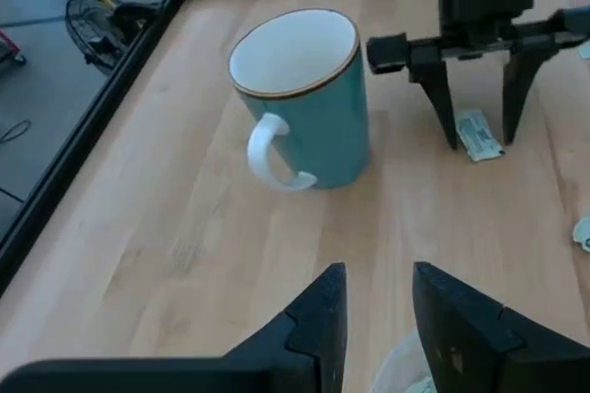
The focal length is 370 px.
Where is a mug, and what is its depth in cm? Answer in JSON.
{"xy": [295, 70], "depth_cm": 24.1}
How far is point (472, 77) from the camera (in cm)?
37.0
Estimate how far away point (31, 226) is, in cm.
37.5
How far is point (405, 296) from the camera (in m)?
0.27
